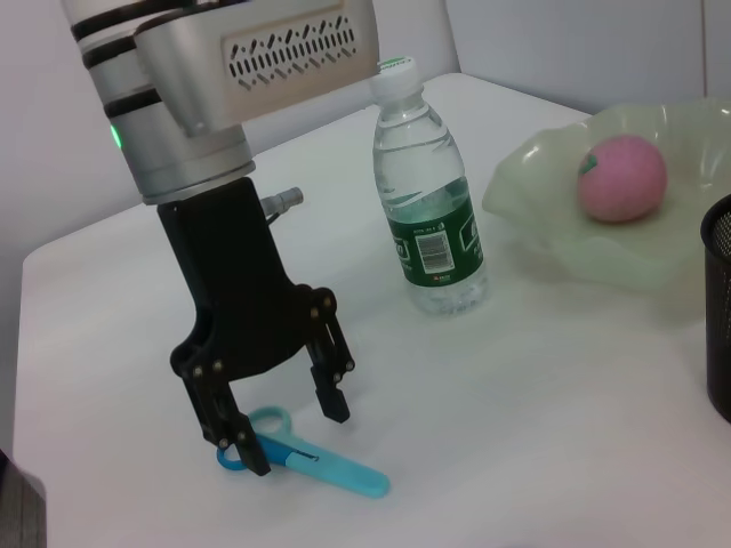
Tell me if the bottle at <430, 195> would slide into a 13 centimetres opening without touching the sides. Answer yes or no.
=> yes
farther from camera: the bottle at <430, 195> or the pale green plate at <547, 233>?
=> the pale green plate
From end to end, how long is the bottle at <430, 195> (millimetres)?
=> 179 millimetres
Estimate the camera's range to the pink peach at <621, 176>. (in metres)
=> 0.503 metres
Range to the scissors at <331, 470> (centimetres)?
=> 40.1 centimetres
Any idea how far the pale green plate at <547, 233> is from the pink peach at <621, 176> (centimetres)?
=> 6.8 centimetres
